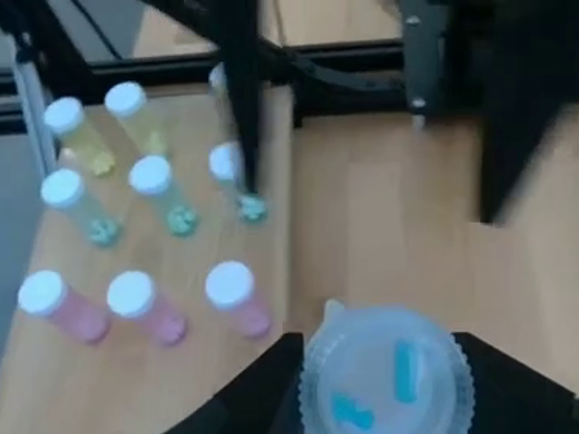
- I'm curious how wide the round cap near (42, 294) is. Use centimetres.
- approx. 2.6 centimetres
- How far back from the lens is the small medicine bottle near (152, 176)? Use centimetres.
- approx. 32.3 centimetres
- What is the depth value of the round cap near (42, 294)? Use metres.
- approx. 0.284 metres
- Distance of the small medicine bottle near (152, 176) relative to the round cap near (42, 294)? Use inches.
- approx. 3.8 inches
